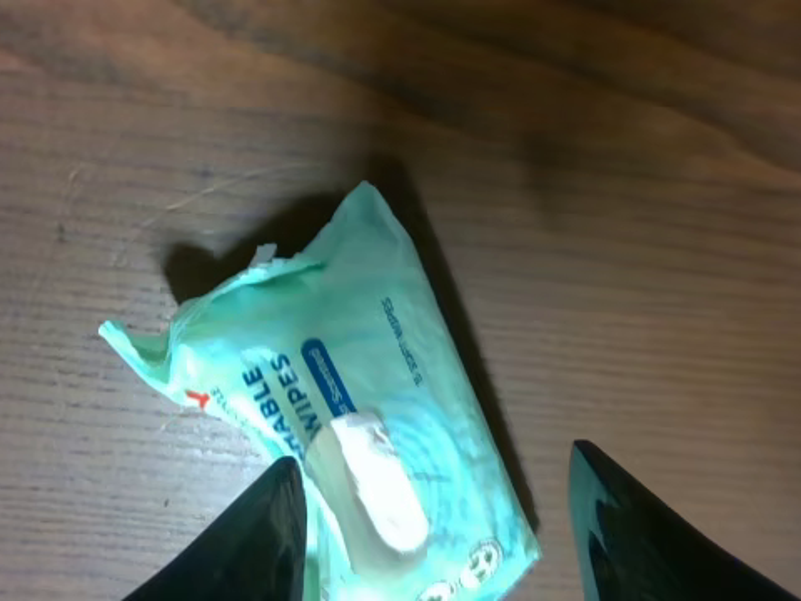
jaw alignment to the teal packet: left by 23mm / up by 16mm
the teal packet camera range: 108mm
